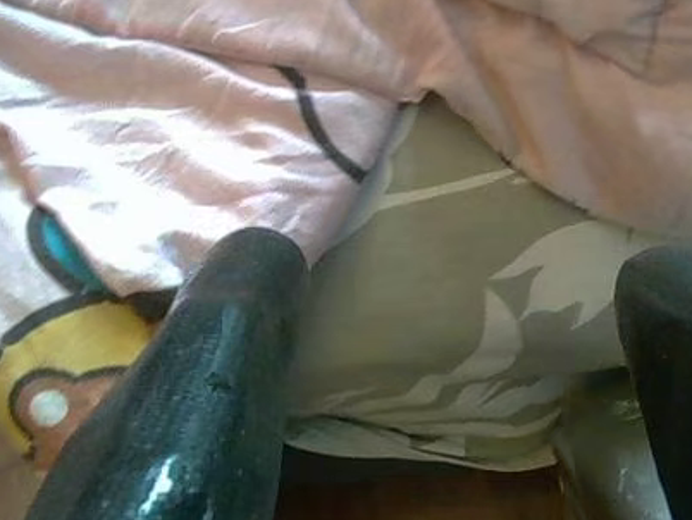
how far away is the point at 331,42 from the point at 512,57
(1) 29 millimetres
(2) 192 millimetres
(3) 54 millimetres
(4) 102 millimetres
3
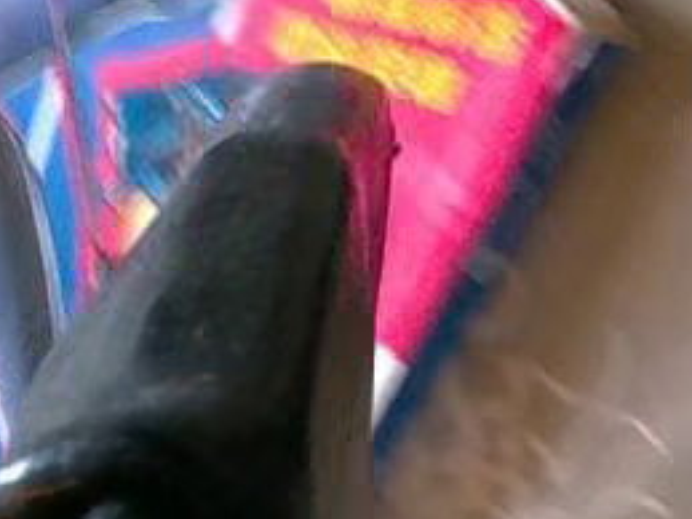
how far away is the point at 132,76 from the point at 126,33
6 millimetres
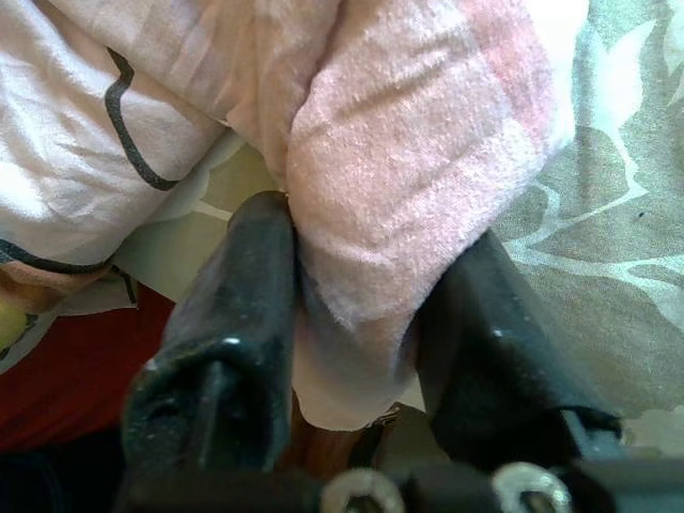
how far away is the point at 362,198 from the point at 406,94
16 millimetres
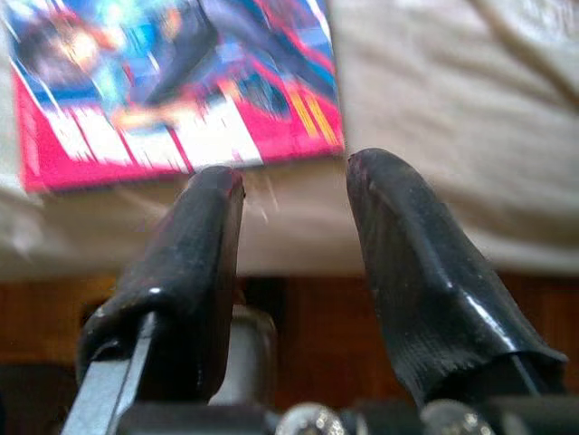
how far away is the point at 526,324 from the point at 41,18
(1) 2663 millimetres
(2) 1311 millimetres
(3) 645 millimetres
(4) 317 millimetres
4
